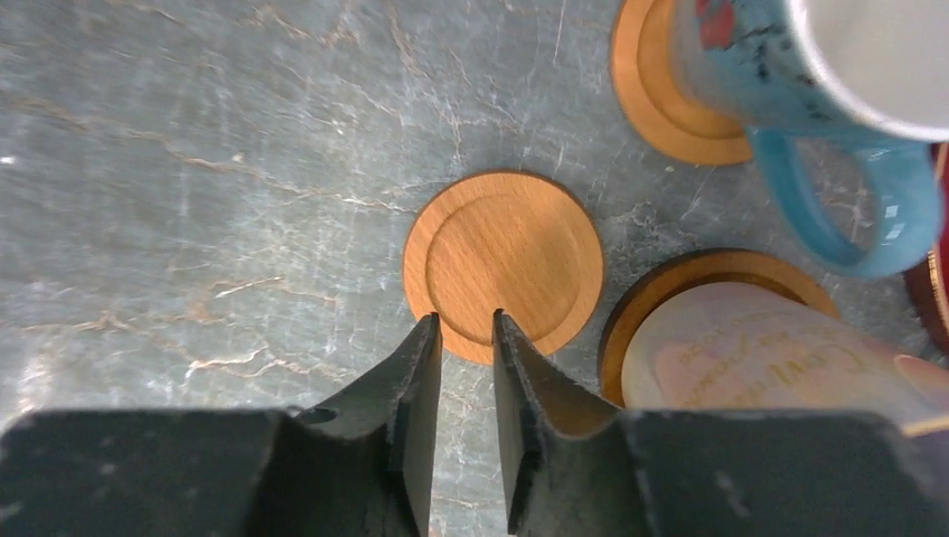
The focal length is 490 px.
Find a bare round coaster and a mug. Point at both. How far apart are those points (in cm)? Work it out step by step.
Bare round coaster: pixel (503, 245), depth ≈ 21.4 cm
Mug: pixel (815, 67), depth ≈ 9.9 cm
Offset across the image ≈ 6.5 cm
Depth offset = 21.4 − 9.9 = 11.5 cm
Straight-line distance = √(offset across the image² + depth offset²) = √(6.5² + 11.5²) = 13.2 cm
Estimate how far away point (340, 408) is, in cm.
7.8
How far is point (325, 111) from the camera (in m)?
0.208
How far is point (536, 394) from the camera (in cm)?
8.6
